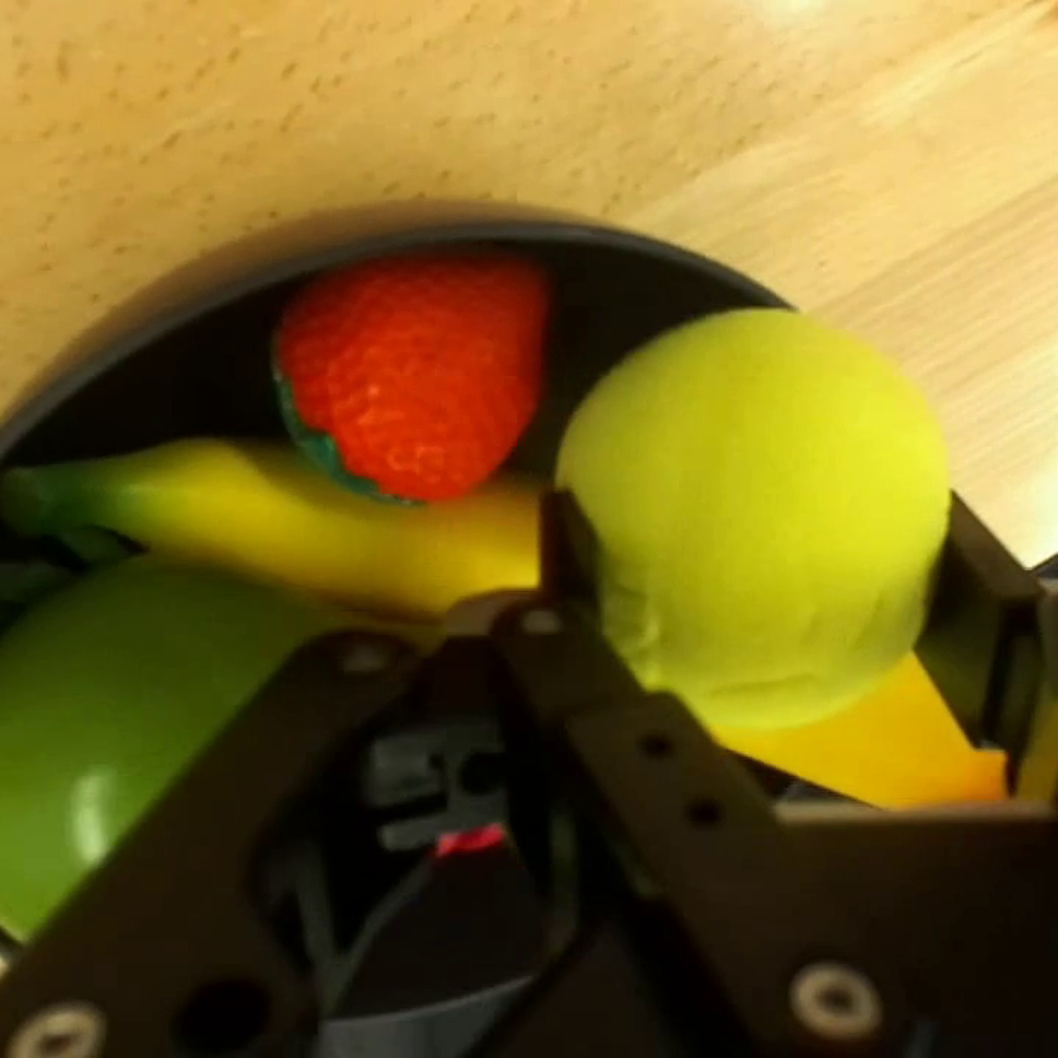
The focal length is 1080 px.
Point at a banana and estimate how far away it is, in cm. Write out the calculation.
Position in the image: (281, 513)
Endpoints: (260, 579), (280, 444)
Size in pixels = √((280 - 260)² + (579 - 444)²) = 136 px
Physical size ≈ 2.5 cm
Distance = focal length × physical size / size in pixels = 1080 × 2.5 / 136 = 19.9 cm
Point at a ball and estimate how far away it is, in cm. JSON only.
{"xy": [756, 454], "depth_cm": 14.7}
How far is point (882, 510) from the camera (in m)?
0.148
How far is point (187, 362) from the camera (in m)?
0.196
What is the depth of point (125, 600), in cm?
16.9
